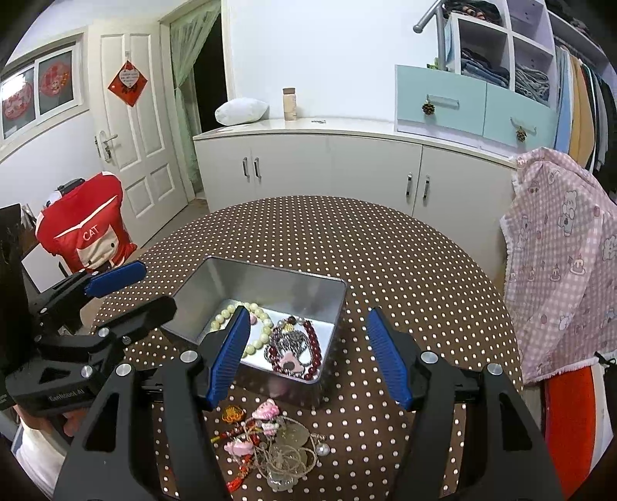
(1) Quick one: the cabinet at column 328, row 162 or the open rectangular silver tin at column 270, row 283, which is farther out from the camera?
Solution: the cabinet
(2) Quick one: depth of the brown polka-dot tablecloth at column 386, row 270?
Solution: about 29.4 centimeters
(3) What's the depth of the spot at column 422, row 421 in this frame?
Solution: about 4.6 centimeters
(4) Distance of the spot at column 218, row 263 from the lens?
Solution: about 22.6 centimeters
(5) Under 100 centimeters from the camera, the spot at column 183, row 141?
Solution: no
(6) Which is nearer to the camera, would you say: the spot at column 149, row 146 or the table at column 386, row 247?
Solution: the table at column 386, row 247
